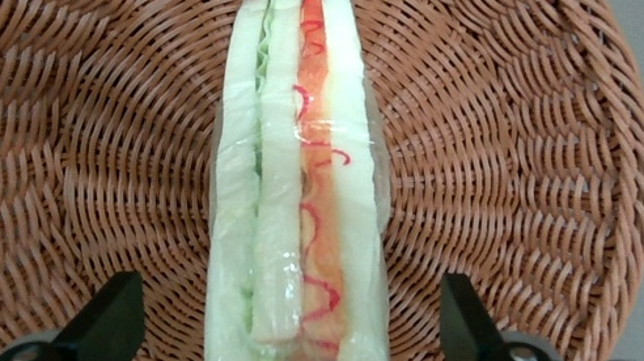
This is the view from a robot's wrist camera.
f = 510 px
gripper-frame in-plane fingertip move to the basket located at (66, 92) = left by 109 mm and up by 53 mm
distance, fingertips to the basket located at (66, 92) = 144 mm
